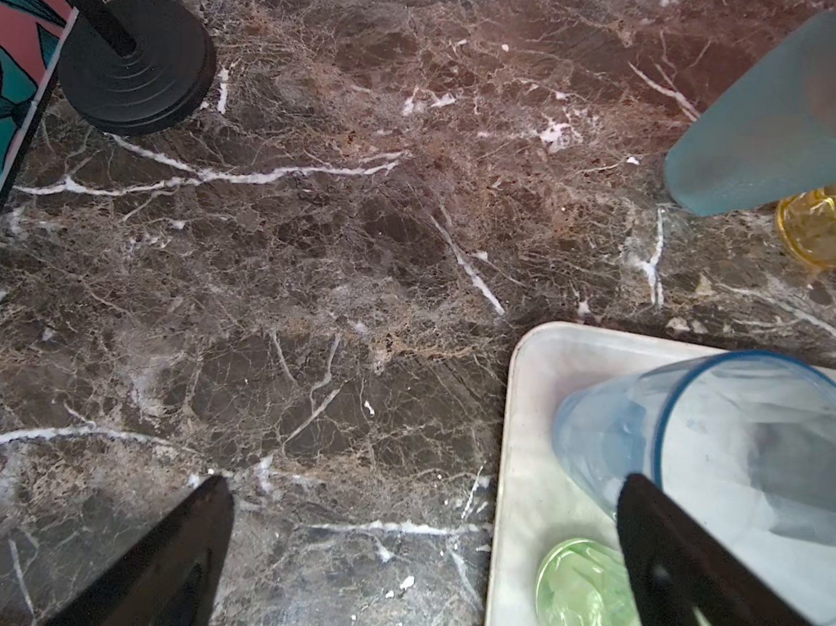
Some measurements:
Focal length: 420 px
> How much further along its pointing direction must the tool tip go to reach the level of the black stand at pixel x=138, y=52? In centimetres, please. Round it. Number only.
29
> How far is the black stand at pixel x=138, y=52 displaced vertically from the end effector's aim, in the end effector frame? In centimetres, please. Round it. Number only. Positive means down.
-7
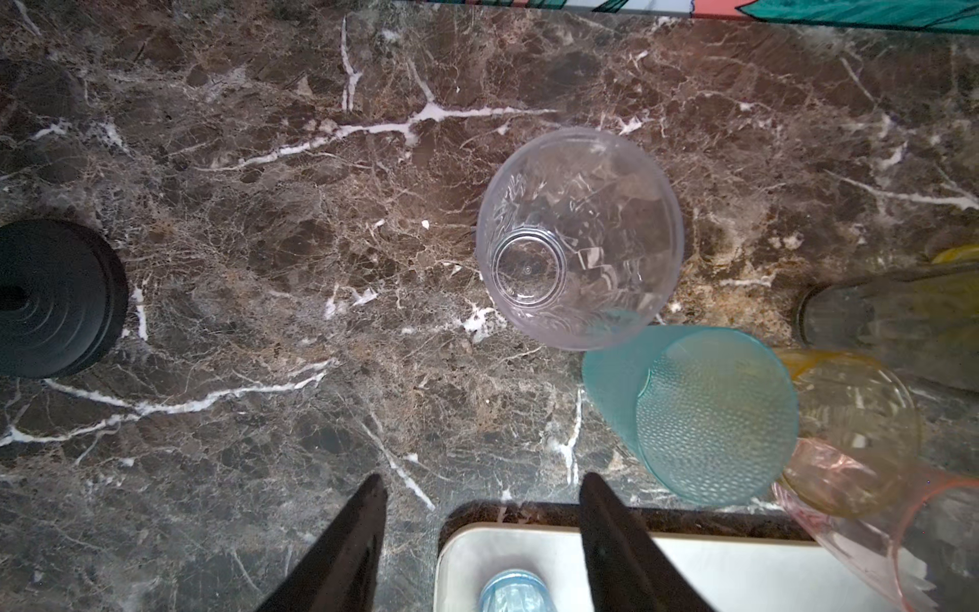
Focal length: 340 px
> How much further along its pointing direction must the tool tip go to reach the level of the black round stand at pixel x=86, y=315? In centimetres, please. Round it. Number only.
16
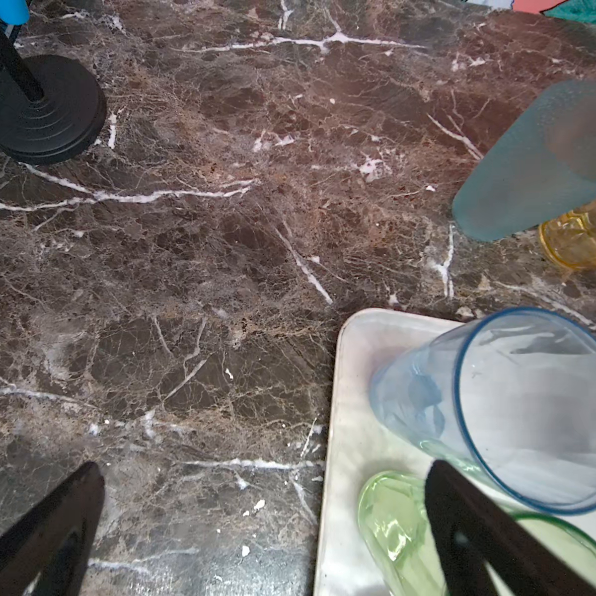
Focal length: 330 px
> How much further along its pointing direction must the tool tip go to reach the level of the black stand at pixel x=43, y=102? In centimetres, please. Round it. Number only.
30
